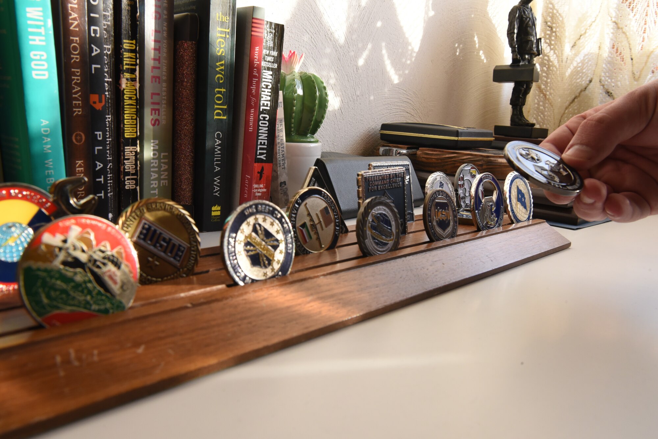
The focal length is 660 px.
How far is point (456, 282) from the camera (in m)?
0.35
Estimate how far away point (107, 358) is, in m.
0.24
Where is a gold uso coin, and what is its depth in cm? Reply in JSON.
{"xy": [161, 238], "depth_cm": 28.8}
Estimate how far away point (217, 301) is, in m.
0.27
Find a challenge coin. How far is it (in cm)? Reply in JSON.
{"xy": [77, 270], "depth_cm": 24.9}
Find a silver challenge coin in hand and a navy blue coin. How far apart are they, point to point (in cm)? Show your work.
Silver challenge coin in hand: pixel (543, 168), depth ≈ 38.8 cm
Navy blue coin: pixel (257, 242), depth ≈ 29.8 cm
Difference in the image plane ≈ 16.3 cm
Depth difference = 38.8 - 29.8 = 9.0 cm
Distance = sqrt(difference in the image plane^2 + depth difference^2) = sqrt(16.3^2 + 9.0^2) = 18.6 cm
